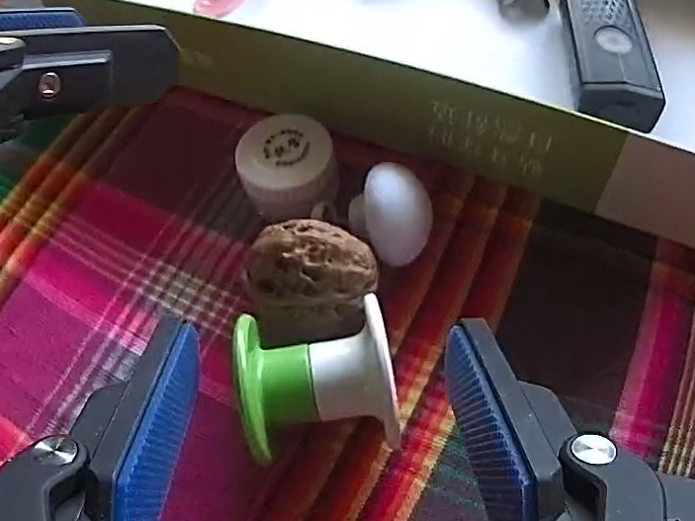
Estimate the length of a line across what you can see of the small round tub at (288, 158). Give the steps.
Actual size ≈ 2.6 cm
Opposite edges: (237, 176), (335, 157)
Apparent size = √((335 − 237)² + (176 − 157)²) = 100 px
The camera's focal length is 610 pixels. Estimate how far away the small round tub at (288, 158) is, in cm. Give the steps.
Depth = focal length × actual size / apparent size = 610 × 2.6 / 100 = 15.9 cm
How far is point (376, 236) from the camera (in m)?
0.143
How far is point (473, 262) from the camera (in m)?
0.156
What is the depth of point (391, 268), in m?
0.158
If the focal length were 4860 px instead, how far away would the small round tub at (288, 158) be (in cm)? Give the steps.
Depth = focal length × actual size / apparent size = 4860 × 2.6 / 100 = 126.4 cm
